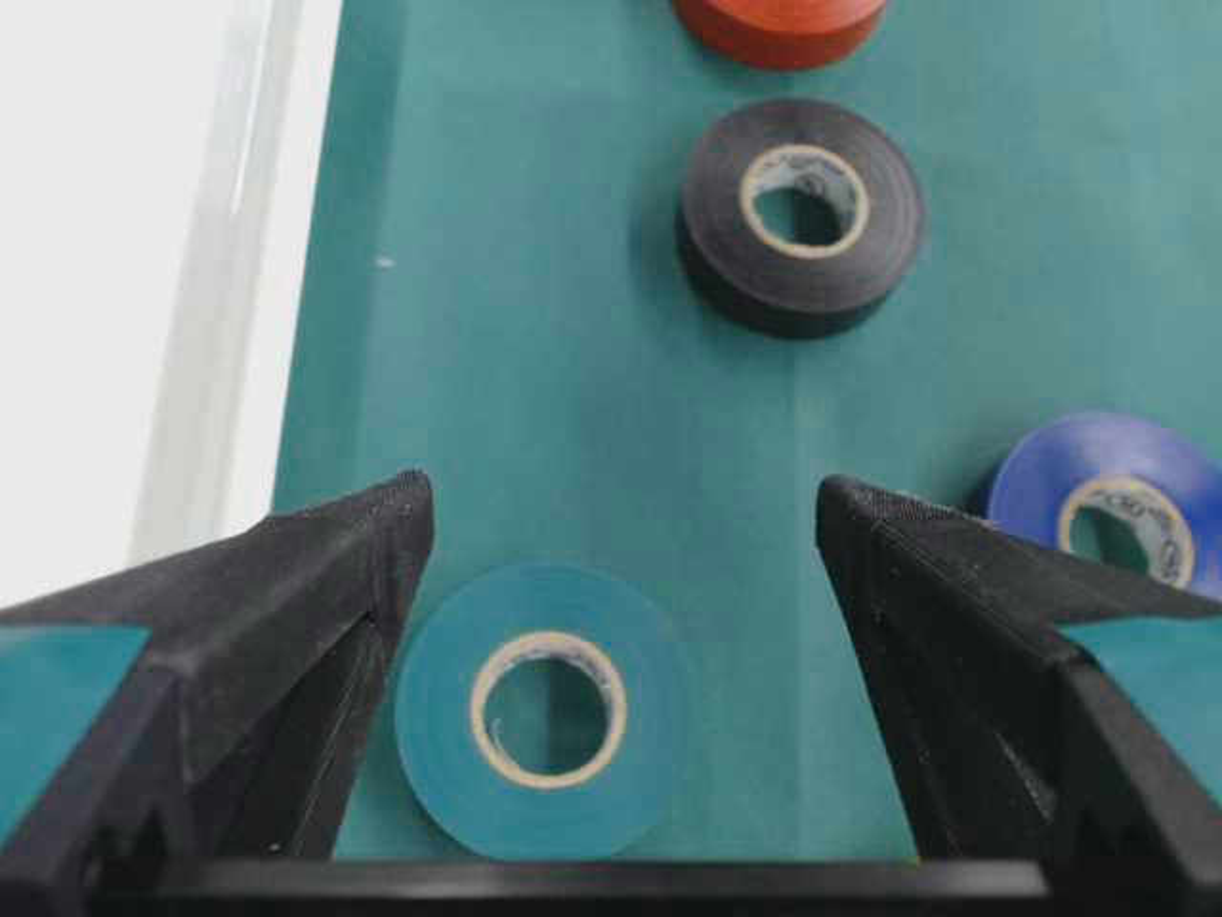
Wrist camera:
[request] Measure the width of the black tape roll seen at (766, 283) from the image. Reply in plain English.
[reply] Probably around 2.7 inches.
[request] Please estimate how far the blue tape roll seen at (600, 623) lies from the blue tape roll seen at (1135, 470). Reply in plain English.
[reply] I'd say 6.0 inches.
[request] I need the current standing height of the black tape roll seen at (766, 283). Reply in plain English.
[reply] It stands 0.6 inches high.
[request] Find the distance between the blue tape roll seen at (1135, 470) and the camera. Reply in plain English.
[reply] Looks like 12.9 inches.
